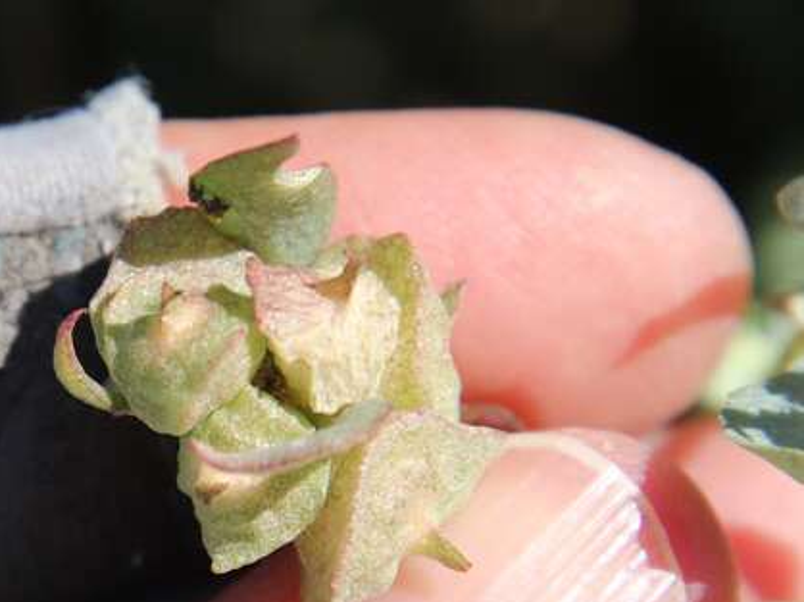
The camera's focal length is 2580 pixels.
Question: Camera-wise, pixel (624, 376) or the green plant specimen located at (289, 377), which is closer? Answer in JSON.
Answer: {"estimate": "green plant specimen located at (289, 377)"}

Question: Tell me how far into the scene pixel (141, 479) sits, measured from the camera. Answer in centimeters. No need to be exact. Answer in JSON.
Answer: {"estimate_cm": 15}

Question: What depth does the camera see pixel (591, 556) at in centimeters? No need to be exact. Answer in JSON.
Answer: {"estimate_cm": 14}

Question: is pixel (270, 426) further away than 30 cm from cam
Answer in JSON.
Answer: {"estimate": false}

